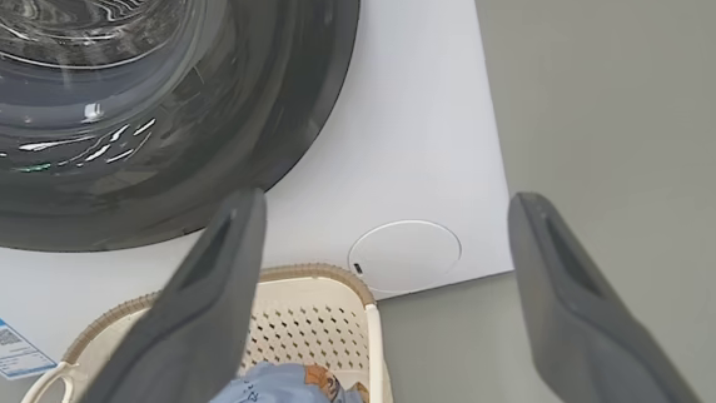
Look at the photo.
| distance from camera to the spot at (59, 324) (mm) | 614 |
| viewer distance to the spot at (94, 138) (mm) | 439 |
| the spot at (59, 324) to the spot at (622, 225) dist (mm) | 550 |
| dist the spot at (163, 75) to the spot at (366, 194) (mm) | 184 |
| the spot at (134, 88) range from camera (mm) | 446 |
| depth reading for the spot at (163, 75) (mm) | 426 |
